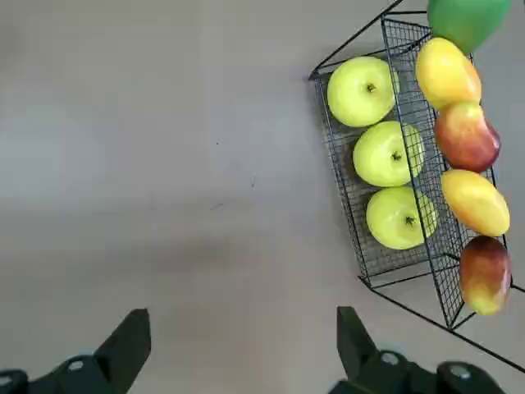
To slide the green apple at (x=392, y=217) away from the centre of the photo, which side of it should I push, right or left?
Left

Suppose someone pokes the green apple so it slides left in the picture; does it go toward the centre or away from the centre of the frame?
Toward the centre

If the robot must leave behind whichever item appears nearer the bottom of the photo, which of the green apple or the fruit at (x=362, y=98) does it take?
The fruit

